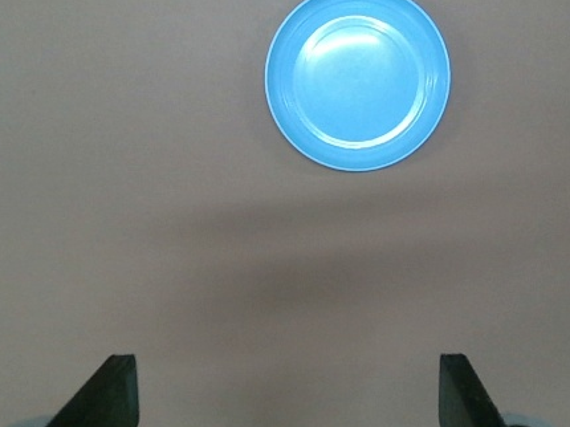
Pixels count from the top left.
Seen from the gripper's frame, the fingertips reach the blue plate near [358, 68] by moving 4.9 cm right, 13.8 cm up and 41.3 cm forward.
